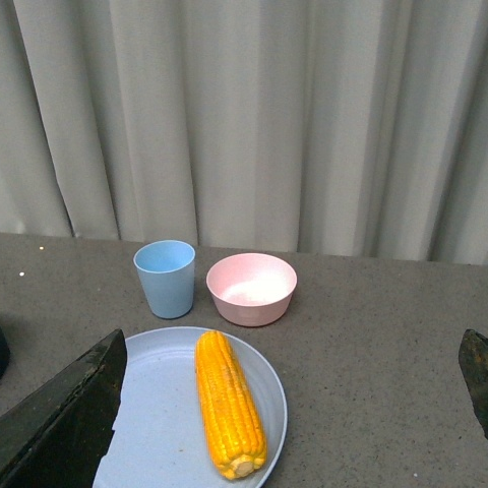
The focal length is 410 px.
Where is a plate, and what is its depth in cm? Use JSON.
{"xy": [157, 449], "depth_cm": 37.4}
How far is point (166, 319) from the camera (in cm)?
54.0
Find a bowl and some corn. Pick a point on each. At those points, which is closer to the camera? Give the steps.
Bowl: pixel (252, 285), depth ≈ 59.0 cm
Corn: pixel (236, 439), depth ≈ 33.3 cm
Comparison: 33.3 < 59.0
Answer: corn
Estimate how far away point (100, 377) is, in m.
0.083
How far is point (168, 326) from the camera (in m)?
0.527
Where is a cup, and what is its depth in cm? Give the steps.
Pixel: (155, 258)
Opposite edges: (164, 240), (164, 317)
Apparent size = 317 − 240 = 77 px
Actual size ≈ 10.3 cm
Distance = focal length × actual size / apparent size = 410 × 10.3 / 77 = 54.8 cm
